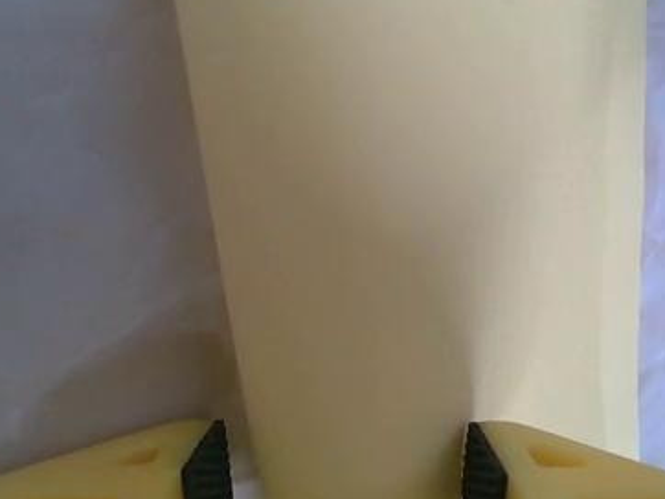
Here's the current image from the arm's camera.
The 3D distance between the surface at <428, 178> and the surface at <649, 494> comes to 2 inches.
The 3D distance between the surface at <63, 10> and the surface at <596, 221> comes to 4 inches.
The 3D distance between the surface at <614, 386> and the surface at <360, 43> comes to 4 inches.
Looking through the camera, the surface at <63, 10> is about 3 inches away.
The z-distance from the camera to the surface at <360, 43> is 4 inches.
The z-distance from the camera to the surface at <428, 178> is 4 inches.
